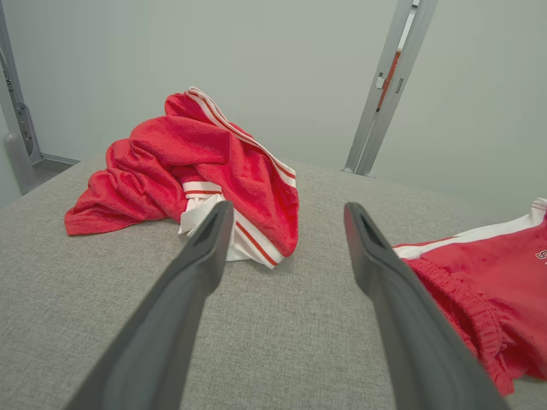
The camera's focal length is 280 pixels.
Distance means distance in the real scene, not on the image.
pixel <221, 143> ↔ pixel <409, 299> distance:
25.4 cm
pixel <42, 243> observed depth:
25.3 cm
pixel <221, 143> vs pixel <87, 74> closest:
pixel <221, 143>
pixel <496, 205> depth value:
78.9 cm
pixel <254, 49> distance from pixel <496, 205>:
80.9 cm
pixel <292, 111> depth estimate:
73.5 cm
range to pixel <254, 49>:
66.7 cm
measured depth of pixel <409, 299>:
6.8 cm
